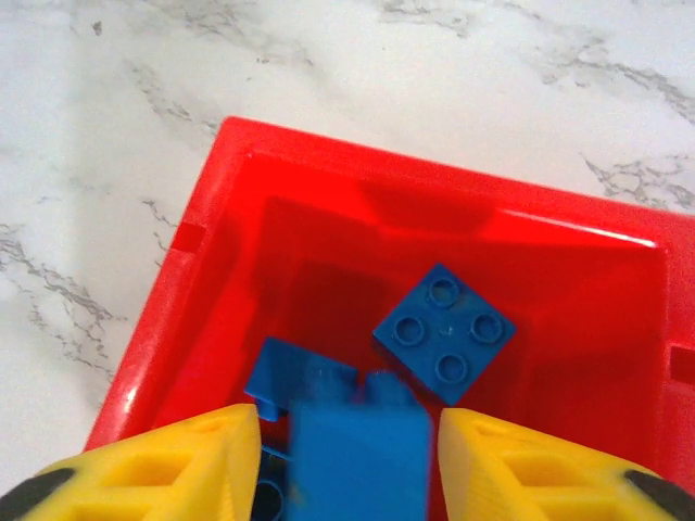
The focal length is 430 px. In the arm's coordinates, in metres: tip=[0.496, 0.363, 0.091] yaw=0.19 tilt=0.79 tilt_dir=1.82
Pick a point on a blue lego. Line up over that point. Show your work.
Blue lego: at (445, 333)
Spot straight below the gripper: (350, 428)
Gap right in the image ≈ 0.026 m
Gap up in the image ≈ 0.026 m
Image right, in the arm's axes = (cos(yaw), sin(yaw)) = (cos(0.19), sin(0.19)) = (0.982, 0.189)
Image up, in the arm's axes = (-sin(yaw), cos(yaw)) = (-0.189, 0.982)
Move = gap right × image right + gap up × image up = 0.026 × (0.982, 0.189) + 0.026 × (-0.189, 0.982) = (0.021, 0.030) m
Target = tip + move = (0.496, 0.363) + (0.021, 0.030) = (0.517, 0.393) m
Distance to move = √(0.021² + 0.030²) = 0.037 m
Lined up to begin with (within 0.02 m)? 0.037 ≥ 0.02, so no
